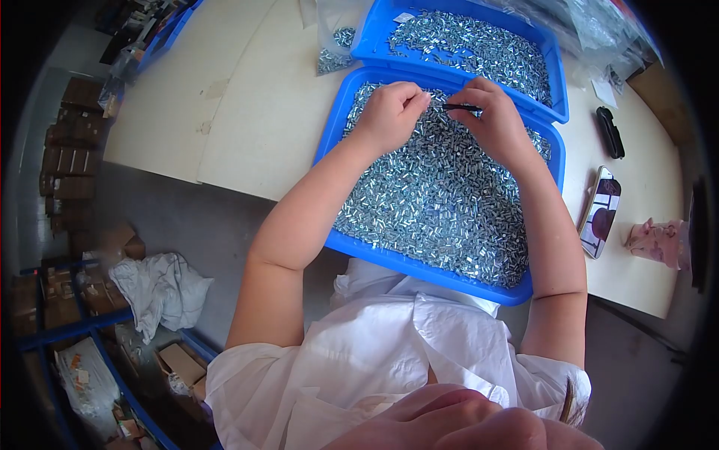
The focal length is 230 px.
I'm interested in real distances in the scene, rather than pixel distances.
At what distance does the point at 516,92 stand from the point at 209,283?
1.884 metres

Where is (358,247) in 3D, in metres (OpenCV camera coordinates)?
(0.006, 0.020, 0.345)

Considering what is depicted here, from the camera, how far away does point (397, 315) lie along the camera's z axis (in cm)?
26.8

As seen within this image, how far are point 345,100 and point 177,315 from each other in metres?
1.844

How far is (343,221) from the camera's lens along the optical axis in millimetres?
355

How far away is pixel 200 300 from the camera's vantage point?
141.9 cm

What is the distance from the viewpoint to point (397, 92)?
221 mm

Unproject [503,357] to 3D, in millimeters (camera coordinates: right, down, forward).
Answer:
(142, 118, 165)

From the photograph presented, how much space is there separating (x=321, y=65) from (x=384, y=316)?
429 mm

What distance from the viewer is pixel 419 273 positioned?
0.321 metres

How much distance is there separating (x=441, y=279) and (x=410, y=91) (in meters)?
0.253

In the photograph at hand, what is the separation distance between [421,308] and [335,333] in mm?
120

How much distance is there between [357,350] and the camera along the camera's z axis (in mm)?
212

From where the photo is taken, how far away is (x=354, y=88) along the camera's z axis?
12.77 inches

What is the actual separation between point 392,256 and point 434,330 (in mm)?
132

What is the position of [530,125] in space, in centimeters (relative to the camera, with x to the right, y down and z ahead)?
(28.2, -17.4, 25.8)

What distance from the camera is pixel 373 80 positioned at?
320 mm

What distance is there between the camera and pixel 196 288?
140.7 cm
